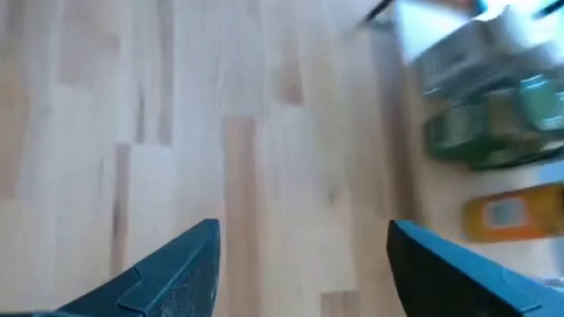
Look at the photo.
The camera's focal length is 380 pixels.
gripper has to go right for the white label located at (506,209)?
=> Yes.
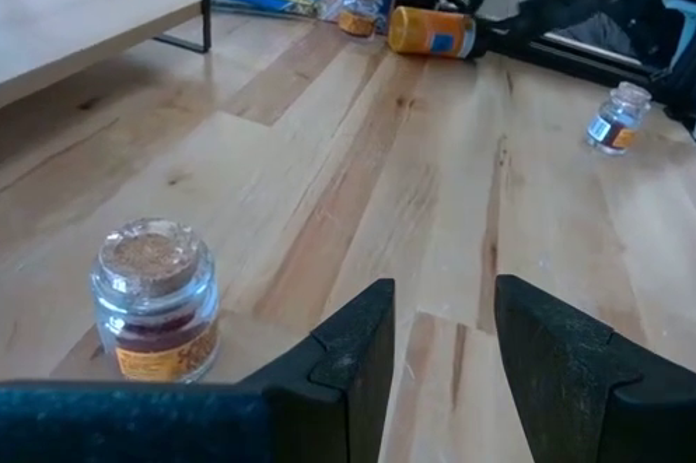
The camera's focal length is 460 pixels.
gripper has to go right for the jar located at (154,291)?
=> No.
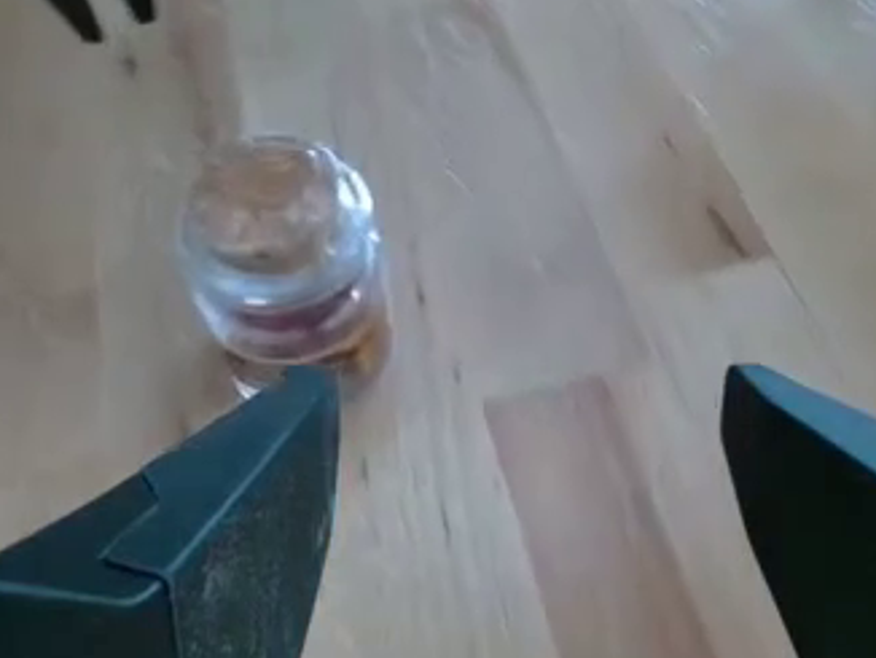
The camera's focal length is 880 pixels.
gripper has to go right for the jar?
=> No.
